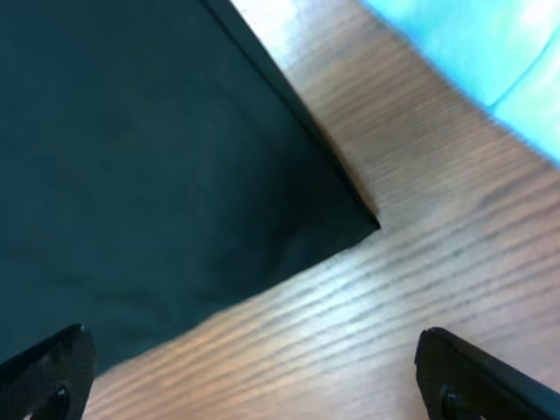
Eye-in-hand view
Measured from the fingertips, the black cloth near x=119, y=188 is 14 cm away.
